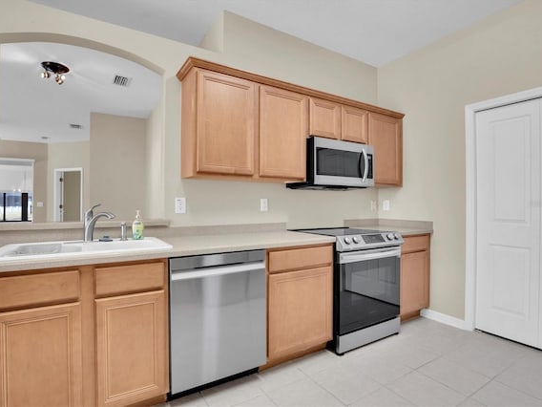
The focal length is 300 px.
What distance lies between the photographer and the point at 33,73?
3663mm

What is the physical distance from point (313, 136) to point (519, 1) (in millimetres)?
1995

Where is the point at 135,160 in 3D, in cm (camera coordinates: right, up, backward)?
(-265, 83, -579)

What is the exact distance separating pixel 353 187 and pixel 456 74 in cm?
147

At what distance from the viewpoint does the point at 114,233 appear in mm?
2163

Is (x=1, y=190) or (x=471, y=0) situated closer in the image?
(x=471, y=0)

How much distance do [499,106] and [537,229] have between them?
1.09m

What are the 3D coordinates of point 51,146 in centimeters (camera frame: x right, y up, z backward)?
(-563, 145, -746)

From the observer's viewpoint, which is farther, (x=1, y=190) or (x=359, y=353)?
(x=1, y=190)

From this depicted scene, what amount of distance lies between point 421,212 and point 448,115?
1.02m

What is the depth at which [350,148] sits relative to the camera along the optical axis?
9.61 feet

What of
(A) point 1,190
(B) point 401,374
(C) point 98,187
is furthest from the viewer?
(A) point 1,190

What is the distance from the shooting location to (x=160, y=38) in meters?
2.38

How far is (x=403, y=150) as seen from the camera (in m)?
3.52

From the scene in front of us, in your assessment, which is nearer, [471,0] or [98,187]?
[471,0]

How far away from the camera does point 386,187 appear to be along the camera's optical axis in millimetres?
3664

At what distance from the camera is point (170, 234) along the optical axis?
2.38 metres

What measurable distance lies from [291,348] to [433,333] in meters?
1.49

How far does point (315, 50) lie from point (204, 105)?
5.51 ft

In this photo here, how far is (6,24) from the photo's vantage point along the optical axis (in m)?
1.88

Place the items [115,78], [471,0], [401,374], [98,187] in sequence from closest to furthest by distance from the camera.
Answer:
[401,374] < [471,0] < [115,78] < [98,187]

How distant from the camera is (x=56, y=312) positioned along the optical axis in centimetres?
142

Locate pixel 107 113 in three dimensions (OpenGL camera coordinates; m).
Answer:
(-3.02, 1.66, -5.43)
